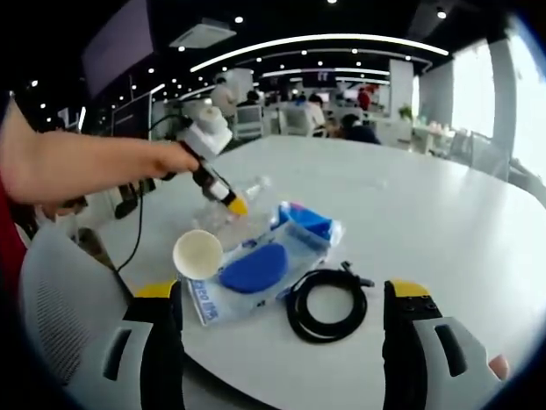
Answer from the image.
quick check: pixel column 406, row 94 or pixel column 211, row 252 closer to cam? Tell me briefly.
Going with pixel column 211, row 252.
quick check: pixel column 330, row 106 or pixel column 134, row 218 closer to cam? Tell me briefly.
Going with pixel column 134, row 218.
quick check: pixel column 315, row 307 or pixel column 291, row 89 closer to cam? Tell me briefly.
Going with pixel column 315, row 307.
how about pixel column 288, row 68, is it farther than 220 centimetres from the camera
Yep.
